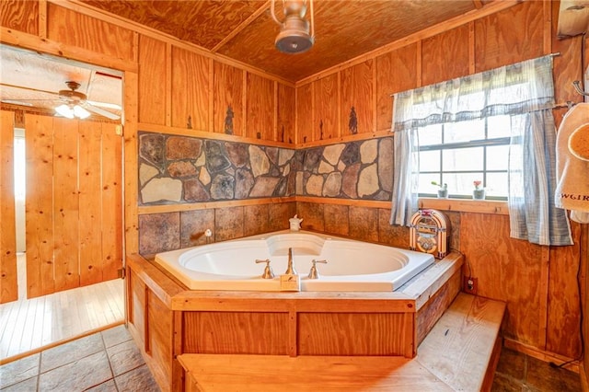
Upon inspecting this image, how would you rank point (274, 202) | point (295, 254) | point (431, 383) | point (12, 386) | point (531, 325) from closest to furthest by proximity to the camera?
point (431, 383) → point (12, 386) → point (531, 325) → point (295, 254) → point (274, 202)

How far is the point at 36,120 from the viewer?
2.88 meters

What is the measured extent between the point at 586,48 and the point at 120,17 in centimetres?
338

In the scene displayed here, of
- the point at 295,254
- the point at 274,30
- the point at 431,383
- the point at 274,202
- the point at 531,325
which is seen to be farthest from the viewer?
the point at 274,202

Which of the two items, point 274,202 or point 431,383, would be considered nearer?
point 431,383

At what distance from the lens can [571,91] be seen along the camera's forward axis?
176 centimetres

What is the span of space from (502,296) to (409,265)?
878mm

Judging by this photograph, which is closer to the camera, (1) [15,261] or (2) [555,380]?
(2) [555,380]

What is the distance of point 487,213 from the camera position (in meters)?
2.12

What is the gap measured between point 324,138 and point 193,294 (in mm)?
2336

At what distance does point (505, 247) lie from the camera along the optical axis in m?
2.06

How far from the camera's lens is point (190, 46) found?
257cm

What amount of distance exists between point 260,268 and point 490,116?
7.62 ft

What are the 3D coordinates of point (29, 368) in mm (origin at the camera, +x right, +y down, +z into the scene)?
(-1788, 1166, 1790)

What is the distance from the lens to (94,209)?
3289mm

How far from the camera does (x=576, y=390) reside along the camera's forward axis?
63.7 inches

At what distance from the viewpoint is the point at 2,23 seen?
1734mm

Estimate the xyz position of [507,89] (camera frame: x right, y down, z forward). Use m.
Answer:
(1.60, -0.80, 1.99)

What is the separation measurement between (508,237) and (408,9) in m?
1.95

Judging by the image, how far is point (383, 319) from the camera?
1.48 metres

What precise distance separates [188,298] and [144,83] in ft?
6.33

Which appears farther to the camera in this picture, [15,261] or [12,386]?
[15,261]

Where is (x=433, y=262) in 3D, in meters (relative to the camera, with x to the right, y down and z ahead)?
(1.08, 0.52, 2.07)
